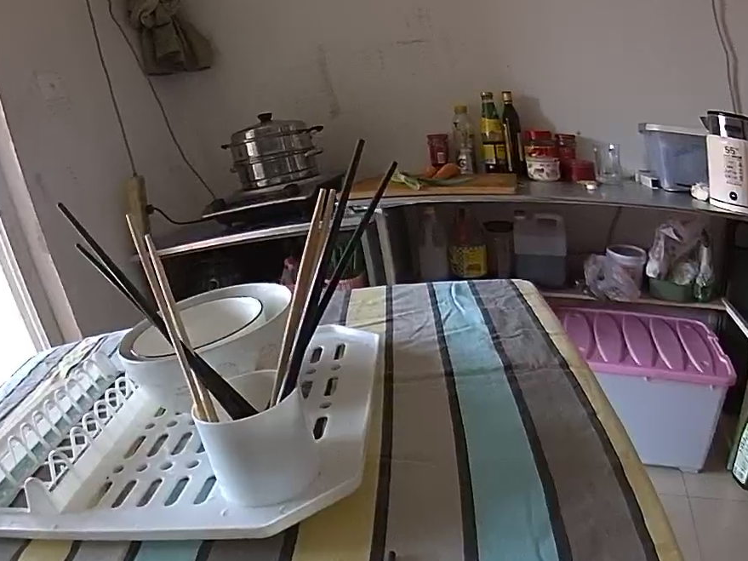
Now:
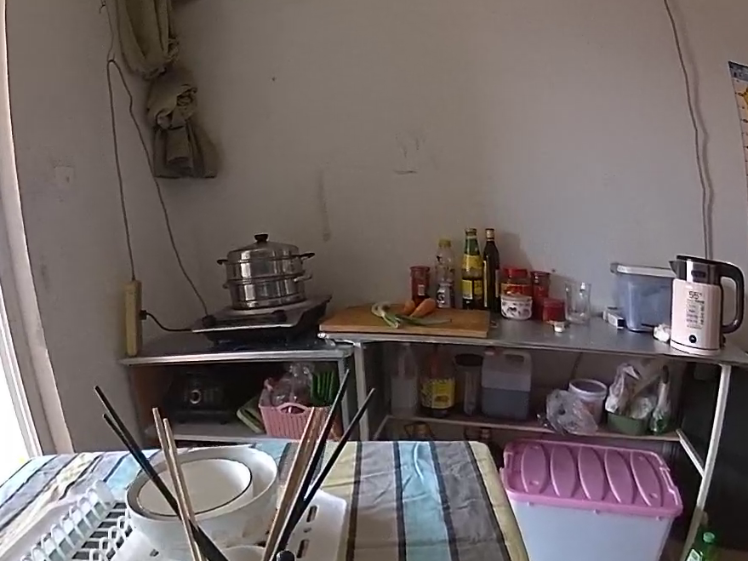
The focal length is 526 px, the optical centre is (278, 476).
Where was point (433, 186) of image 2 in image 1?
[441, 54]
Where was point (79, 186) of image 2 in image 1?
[66, 91]
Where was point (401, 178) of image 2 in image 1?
[406, 48]
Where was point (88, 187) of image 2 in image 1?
[76, 91]
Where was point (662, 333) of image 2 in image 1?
[700, 191]
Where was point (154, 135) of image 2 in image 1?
[140, 35]
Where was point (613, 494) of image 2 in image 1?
[663, 361]
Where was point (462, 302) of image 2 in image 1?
[485, 167]
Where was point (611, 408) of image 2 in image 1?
[652, 273]
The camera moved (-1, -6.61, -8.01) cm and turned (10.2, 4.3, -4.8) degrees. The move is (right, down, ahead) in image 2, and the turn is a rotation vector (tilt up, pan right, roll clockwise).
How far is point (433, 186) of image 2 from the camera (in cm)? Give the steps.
Same point in image 1: (441, 54)
Lens distortion: too large to triangulate
Depth by eye ~ 141.9 cm
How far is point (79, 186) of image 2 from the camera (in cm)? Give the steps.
Same point in image 1: (66, 91)
Lens distortion: too large to triangulate
Depth by eye ~ 127.7 cm
